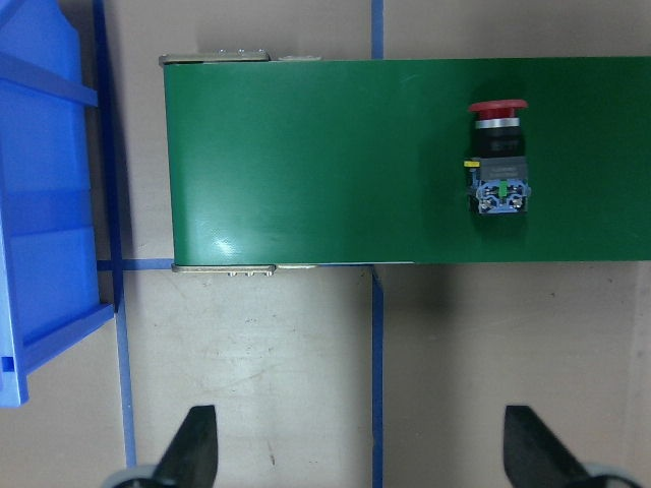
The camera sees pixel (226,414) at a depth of 18 in.
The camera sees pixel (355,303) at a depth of 17 in.
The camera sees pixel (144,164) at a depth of 17 in.
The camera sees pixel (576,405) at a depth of 18 in.
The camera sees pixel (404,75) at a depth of 13 in.
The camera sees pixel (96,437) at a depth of 18 in.
